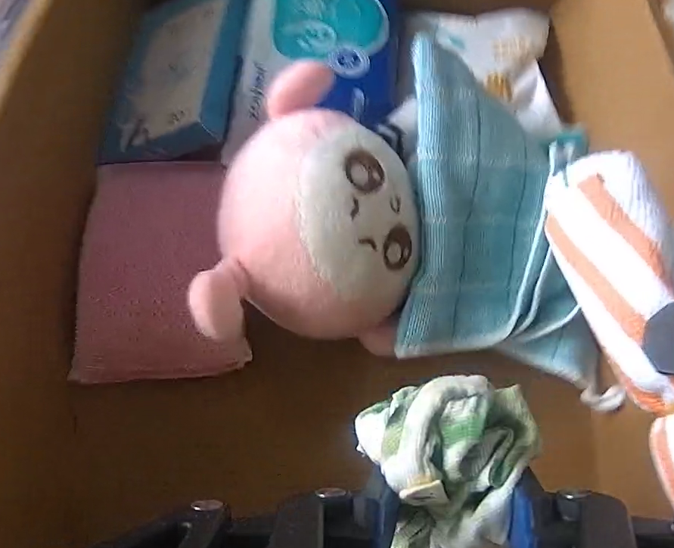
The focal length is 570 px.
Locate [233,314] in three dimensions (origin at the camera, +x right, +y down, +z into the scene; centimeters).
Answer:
(-3.8, 1.4, 20.4)

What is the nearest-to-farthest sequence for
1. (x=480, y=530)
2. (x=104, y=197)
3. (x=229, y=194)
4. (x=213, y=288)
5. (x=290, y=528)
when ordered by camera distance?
(x=290, y=528) → (x=480, y=530) → (x=213, y=288) → (x=229, y=194) → (x=104, y=197)

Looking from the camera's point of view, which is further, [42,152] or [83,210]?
[83,210]

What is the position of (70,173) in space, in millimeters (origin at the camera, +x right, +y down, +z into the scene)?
(-125, -48, 240)

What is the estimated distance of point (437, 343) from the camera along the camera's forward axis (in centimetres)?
24.6

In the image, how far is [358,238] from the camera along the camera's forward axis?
0.213 m

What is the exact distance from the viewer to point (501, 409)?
12.7 centimetres

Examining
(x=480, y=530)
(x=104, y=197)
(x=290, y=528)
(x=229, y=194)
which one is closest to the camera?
(x=290, y=528)

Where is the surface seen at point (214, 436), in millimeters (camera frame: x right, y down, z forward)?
(-57, 71, 245)

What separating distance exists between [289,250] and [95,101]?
14.0 cm

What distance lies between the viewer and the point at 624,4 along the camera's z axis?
9.63 inches

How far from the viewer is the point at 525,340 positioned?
9.90 inches

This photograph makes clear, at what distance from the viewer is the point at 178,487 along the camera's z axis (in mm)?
232

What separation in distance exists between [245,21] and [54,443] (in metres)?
0.226

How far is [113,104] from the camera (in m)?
0.281

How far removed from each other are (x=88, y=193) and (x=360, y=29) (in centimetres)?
16.3

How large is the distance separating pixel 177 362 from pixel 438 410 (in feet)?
0.502

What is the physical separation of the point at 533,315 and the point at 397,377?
7.0cm

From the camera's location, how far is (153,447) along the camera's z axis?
0.239 meters

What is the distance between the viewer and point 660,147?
21.7 cm

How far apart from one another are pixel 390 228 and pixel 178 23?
0.618ft

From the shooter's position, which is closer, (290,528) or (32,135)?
(290,528)

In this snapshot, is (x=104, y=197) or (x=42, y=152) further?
(x=104, y=197)
